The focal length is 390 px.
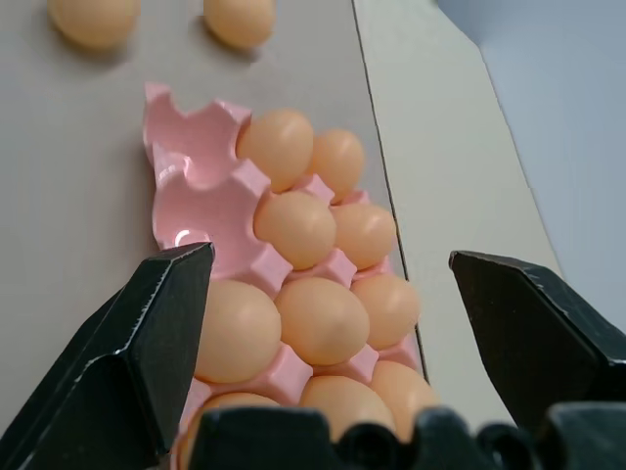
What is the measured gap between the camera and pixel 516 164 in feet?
2.127

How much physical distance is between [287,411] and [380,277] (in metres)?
0.168

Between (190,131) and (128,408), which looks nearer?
(128,408)

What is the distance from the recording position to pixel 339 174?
9.14 inches

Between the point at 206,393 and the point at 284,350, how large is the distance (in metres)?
0.036

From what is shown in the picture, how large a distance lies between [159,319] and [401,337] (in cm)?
16.4

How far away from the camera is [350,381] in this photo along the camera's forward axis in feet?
0.544

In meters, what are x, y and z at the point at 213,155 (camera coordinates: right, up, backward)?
(-0.048, 0.040, -0.196)

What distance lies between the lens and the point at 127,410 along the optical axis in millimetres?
60

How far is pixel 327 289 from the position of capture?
0.568ft

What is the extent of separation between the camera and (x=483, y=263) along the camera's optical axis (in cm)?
8.6

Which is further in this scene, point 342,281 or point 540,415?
point 342,281

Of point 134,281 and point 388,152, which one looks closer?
point 134,281

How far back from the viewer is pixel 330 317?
16.6cm

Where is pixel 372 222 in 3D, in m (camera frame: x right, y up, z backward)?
(0.036, 0.006, -0.220)

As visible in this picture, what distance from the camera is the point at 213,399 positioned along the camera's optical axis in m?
0.135

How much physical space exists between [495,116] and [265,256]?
65.8cm

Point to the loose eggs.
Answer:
(241, 20)
